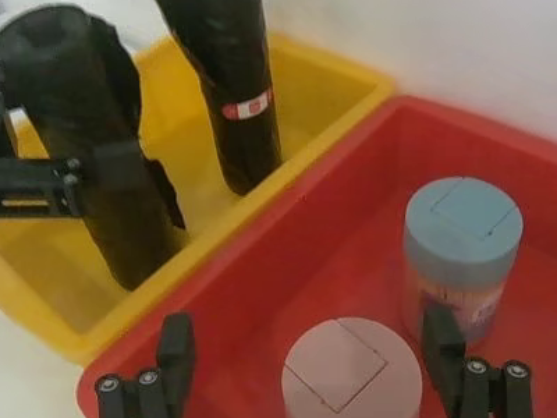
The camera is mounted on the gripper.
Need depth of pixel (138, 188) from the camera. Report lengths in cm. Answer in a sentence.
The z-distance from the camera to pixel (138, 188) is 27.6 cm.

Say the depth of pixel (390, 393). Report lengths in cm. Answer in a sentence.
In camera coordinates, pixel (390, 393) has a depth of 18.5 cm.

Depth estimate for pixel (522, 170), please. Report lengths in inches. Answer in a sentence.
In camera coordinates, pixel (522, 170) has a depth of 11.3 in.

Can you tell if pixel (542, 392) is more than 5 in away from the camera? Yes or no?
yes

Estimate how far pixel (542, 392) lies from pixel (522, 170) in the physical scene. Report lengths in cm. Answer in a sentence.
The distance of pixel (522, 170) from pixel (542, 392) is about 11.1 cm.

